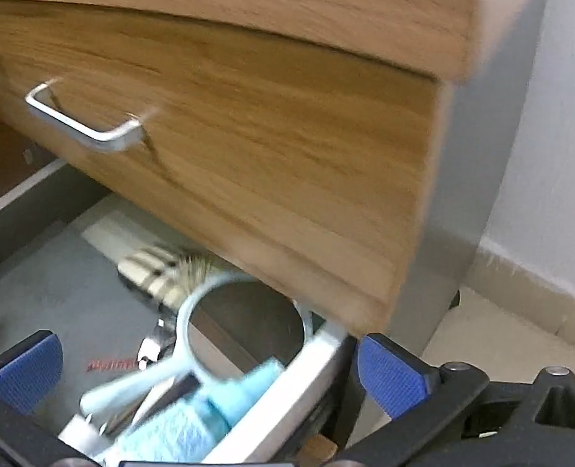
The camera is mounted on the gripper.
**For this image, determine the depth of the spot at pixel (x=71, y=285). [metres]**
0.367 metres

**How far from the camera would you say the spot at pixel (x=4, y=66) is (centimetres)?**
27.2 centimetres

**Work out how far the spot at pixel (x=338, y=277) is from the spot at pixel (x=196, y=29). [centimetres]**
11.1 centimetres

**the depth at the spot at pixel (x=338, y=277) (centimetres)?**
19.0 centimetres

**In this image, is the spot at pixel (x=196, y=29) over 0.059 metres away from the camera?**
yep

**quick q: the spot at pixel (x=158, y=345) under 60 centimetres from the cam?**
yep

